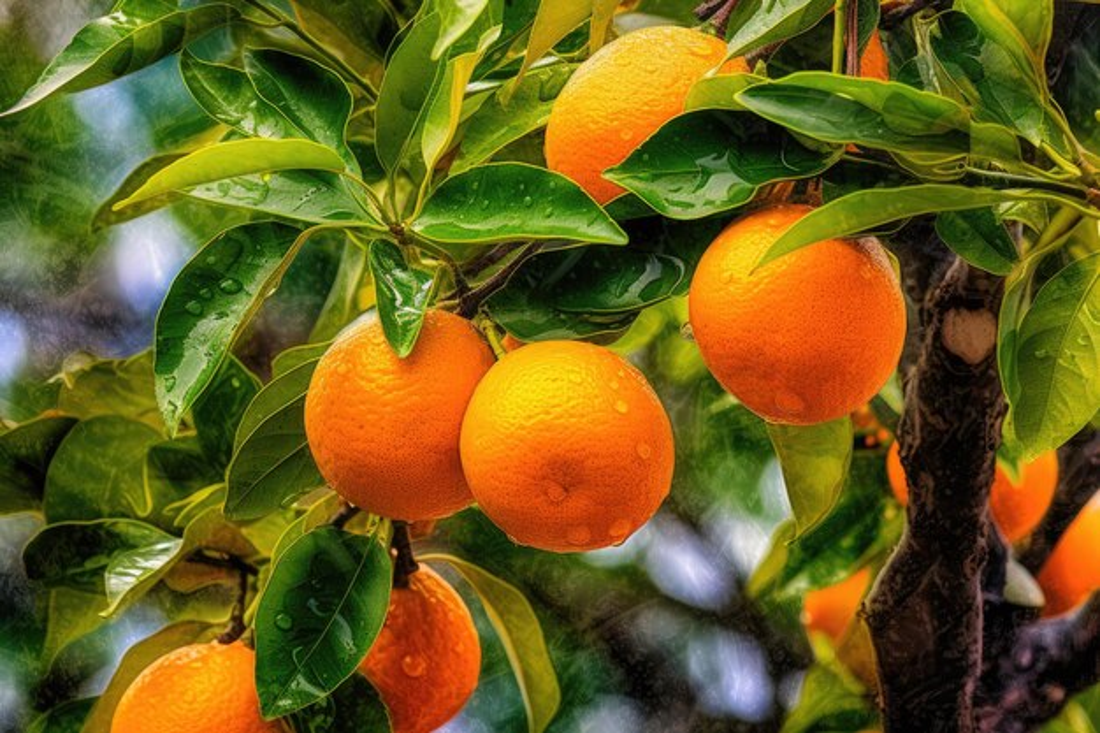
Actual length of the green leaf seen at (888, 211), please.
Approx. 3.6in.
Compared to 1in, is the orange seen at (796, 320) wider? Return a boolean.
True
